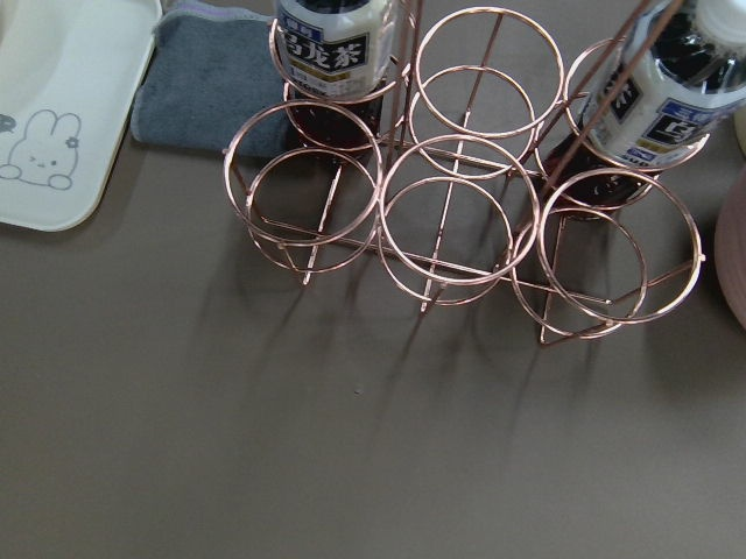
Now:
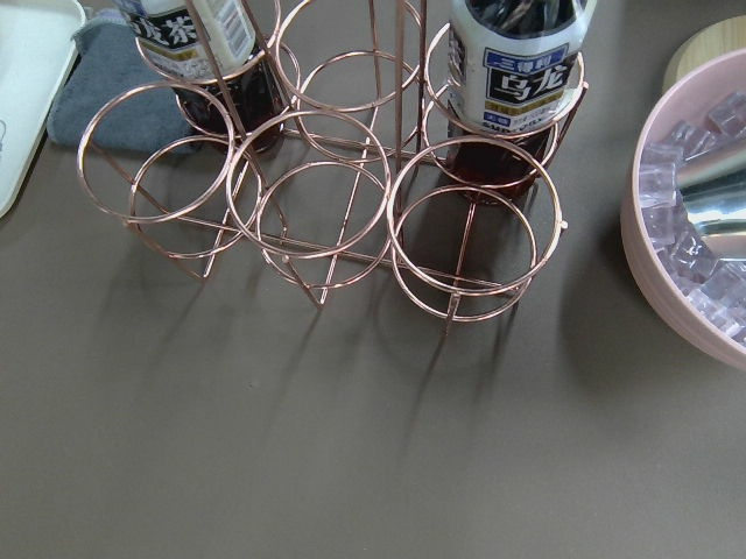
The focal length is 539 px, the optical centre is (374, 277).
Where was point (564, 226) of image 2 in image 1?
[702, 259]
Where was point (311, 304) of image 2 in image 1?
[411, 313]
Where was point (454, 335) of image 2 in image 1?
[548, 346]
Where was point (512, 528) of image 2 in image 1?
[608, 525]
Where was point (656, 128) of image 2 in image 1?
out of view
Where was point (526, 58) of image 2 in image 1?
[704, 110]
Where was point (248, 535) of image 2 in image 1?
[363, 536]
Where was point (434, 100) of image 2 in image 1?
[576, 132]
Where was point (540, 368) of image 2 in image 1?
[629, 377]
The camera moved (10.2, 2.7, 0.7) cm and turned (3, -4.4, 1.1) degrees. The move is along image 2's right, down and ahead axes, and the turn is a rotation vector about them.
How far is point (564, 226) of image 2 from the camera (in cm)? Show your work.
In image 1: (702, 259)
Lens distortion: small
Corrected for the turn = (702, 259) rotated by (-3, 4.4, -1.1) degrees = (761, 280)
Disparity in x = 761 − 564 = 197 px
Pixels from centre = 761 − 374 = 387 px
Depth = (focal length × move right − pixels from centre × move ahead) / disparity = (539 × 10.2 − 387 × 0.7) / 197 = (5497.8 − 270.9) / 197 = 5226.9 / 197 = 26.5 cm
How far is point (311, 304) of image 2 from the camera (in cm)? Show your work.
In image 1: (411, 313)
Lens distortion: small
Corrected for the turn = (411, 313) rotated by (-3, 4.4, -1.1) degrees = (454, 341)
Disparity in x = 454 − 311 = 143 px
Pixels from centre = 454 − 374 = 80 px
Depth = (focal length × move right − pixels from centre × move ahead) / disparity = (539 × 10.2 − 80 × 0.7) / 143 = (5497.8 − 56) / 143 = 5441.8 / 143 = 38.1 cm
